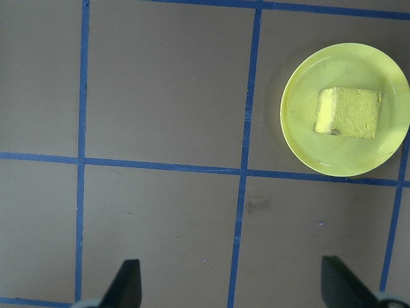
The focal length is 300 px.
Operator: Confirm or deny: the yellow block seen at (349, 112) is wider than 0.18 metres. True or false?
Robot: False
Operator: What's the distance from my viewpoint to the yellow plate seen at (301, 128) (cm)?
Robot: 43.1 centimetres
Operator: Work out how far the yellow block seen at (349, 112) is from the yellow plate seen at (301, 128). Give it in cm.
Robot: 7.5 centimetres
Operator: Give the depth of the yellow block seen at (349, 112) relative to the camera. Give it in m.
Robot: 0.369 metres
